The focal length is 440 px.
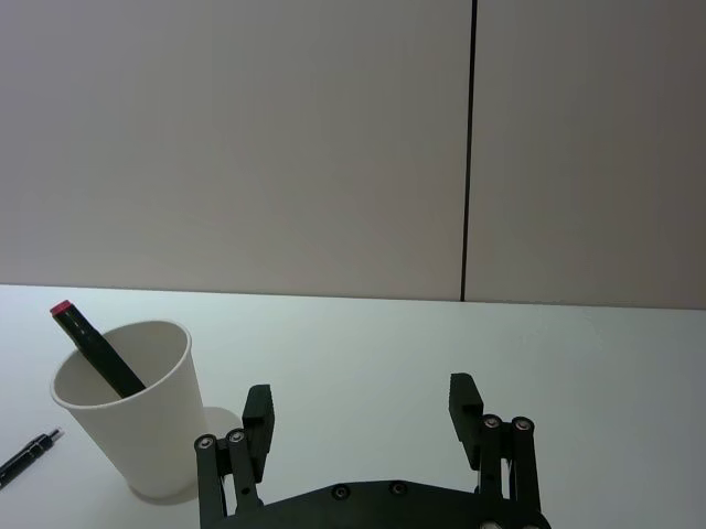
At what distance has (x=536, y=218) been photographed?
442mm

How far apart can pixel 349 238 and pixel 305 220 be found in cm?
5.4

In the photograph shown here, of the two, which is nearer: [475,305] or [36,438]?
[36,438]

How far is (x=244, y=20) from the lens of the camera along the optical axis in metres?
0.39

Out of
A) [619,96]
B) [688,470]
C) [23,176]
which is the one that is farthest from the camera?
[23,176]

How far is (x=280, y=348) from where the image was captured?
0.47 meters

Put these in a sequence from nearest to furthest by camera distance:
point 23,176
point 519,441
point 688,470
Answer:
1. point 519,441
2. point 688,470
3. point 23,176

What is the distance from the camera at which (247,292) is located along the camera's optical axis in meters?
0.56

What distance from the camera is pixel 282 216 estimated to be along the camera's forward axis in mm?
494

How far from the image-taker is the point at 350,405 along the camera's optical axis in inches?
15.61

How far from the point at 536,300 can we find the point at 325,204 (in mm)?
261

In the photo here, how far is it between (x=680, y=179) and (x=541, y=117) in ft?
0.47

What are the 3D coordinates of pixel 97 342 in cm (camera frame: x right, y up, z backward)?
(-17.4, -5.3, -29.7)

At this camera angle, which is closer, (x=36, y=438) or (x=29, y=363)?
(x=36, y=438)

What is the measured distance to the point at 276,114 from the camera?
1.420 ft

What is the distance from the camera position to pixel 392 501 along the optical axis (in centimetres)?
11.0

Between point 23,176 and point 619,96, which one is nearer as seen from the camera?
point 619,96

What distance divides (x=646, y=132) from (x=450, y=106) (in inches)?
6.87

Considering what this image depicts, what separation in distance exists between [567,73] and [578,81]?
0.039 feet

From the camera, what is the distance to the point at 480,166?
425 millimetres

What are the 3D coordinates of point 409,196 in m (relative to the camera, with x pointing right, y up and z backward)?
(0.062, 0.071, -0.455)

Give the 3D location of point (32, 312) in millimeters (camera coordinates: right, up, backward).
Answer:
(-414, -62, -560)

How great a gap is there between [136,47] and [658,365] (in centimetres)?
58.6
